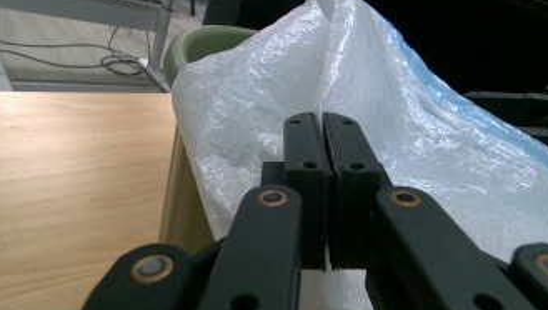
how far is the spot at column 92, row 25 from the spot at column 244, row 234 in real life
Tell me briefly.
The distance is about 276.4 centimetres.
Guess how far the spot at column 125, row 209 is from the lens. Tell me briefly.
It's about 34.9 centimetres away.
What's the distance to the green bin at column 210, row 44 from the camera position? Tell me briefly. It may not be in the frame, in which case answer "can't see it".
The depth is 22.6 centimetres.
